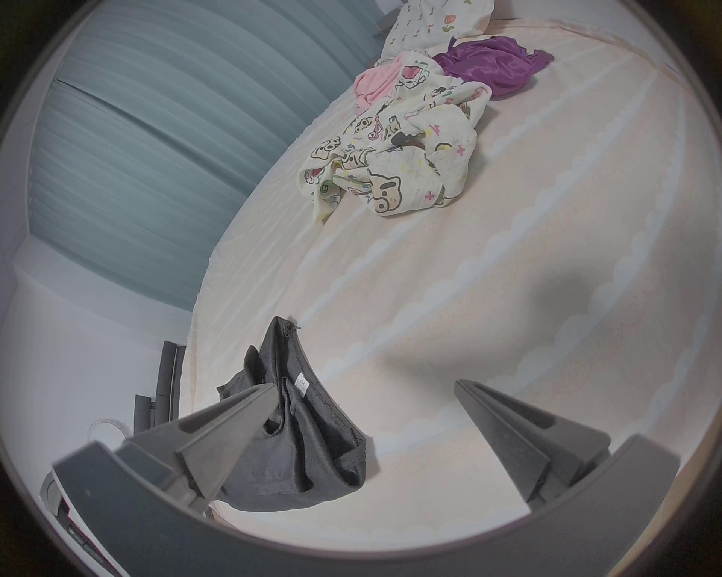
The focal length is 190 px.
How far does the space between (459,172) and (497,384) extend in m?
0.151

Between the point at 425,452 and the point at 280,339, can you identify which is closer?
the point at 425,452

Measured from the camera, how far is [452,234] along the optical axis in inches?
5.85

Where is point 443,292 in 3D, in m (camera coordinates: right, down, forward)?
(0.062, 0.003, 0.139)

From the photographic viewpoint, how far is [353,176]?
0.710 feet

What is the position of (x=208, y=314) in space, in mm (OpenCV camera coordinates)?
(-560, 97, 607)

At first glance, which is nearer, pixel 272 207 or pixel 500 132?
pixel 500 132

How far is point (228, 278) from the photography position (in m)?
0.570

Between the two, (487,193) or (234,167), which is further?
(234,167)

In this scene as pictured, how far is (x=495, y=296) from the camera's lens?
0.114 m

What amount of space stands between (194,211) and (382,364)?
1.843 metres

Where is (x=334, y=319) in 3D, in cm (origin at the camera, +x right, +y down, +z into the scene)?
(-2.6, 3.1, 19.7)

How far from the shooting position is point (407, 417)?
0.395 ft

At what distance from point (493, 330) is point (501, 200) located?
10.6cm

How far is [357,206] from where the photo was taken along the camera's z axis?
0.795 feet

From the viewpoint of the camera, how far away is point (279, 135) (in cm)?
105.4

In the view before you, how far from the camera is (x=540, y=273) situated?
0.098m

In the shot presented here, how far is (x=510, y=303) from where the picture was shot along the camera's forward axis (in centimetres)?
10.6

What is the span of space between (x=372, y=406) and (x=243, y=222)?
922 millimetres

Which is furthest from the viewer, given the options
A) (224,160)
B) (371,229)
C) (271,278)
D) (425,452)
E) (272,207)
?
(224,160)

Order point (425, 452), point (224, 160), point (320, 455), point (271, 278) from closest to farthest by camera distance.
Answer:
point (425, 452) → point (320, 455) → point (271, 278) → point (224, 160)

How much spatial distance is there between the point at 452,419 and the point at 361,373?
3.11 inches
